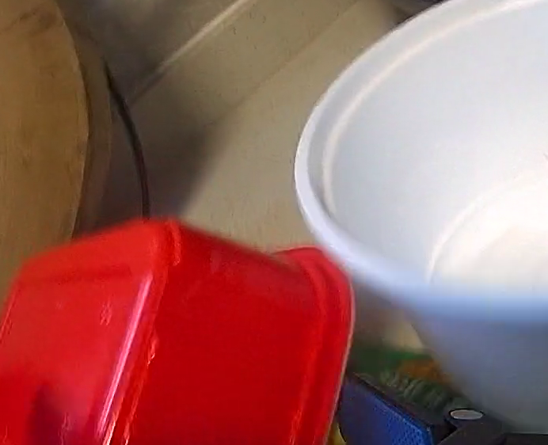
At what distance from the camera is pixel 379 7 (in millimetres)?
410

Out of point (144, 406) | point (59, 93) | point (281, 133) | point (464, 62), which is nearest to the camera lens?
point (144, 406)

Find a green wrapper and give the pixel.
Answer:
(414, 381)

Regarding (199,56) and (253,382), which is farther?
(199,56)

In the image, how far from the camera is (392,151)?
0.185m

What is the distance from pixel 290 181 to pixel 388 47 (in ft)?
0.465

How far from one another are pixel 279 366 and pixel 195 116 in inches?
13.65

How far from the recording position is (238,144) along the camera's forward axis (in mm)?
385

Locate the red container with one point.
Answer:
(161, 381)

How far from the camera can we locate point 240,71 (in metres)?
0.428

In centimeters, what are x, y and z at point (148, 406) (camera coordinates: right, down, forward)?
(-1.9, 2.9, 8.7)

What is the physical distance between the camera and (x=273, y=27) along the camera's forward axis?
0.427 metres

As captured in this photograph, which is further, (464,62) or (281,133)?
(281,133)

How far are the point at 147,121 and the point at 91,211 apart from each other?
14.0 centimetres

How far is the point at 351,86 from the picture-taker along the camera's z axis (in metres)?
0.182

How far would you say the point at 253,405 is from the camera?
9.5cm

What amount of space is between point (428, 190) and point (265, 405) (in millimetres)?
117

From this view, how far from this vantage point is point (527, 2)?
168 millimetres

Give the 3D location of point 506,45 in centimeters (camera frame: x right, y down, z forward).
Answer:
(7.8, -5.6, 17.7)
